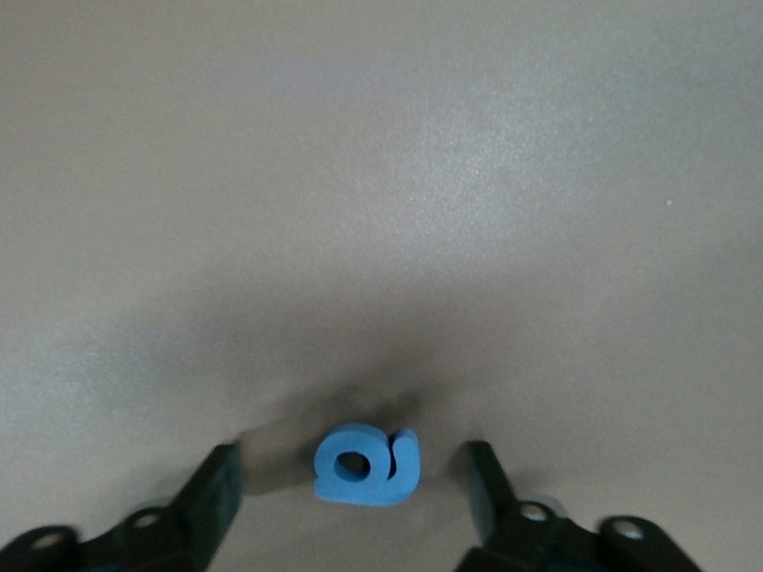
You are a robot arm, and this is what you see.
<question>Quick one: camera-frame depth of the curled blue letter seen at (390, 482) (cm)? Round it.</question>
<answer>14 centimetres</answer>
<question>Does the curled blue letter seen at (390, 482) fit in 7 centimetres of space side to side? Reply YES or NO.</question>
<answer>YES</answer>
